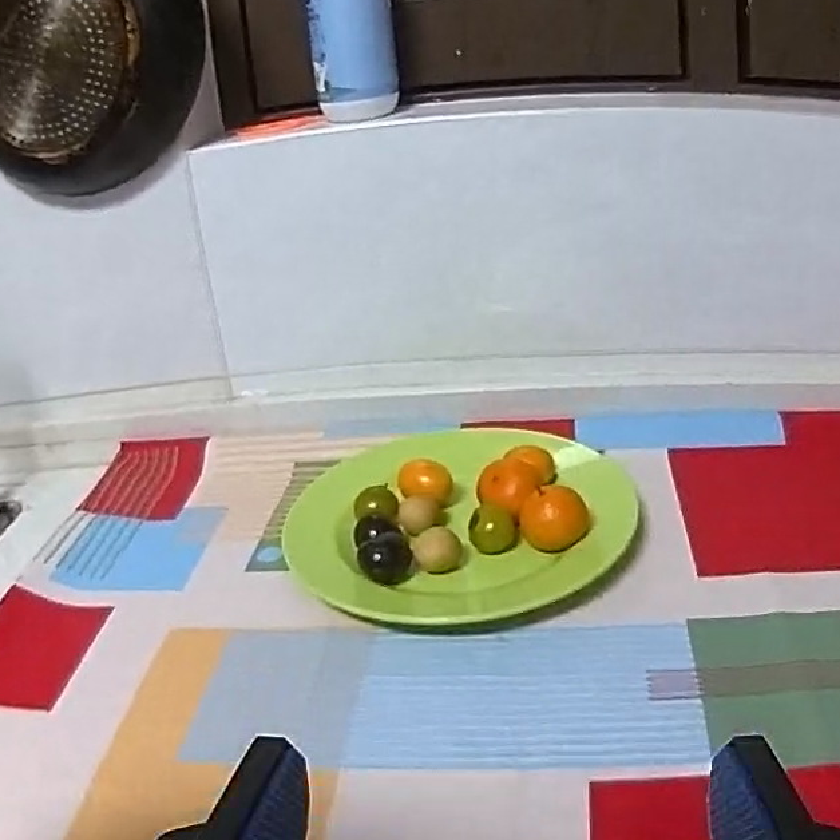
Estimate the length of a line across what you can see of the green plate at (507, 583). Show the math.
Actual span ≈ 21.7 cm
Edge pixels: (281, 543), (638, 512)
Span in pixels = √((638 - 281)² + (543 - 512)²) = 358 px
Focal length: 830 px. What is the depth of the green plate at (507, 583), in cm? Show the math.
Depth = focal length · actual span / span in pixels = 830 · 21.7 / 358 = 50.3 cm
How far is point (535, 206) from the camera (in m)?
0.54
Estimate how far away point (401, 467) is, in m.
0.53
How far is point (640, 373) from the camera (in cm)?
60.0
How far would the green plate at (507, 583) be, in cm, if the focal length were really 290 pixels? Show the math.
Depth = focal length · actual span / span in pixels = 290 · 21.7 / 358 = 17.6 cm
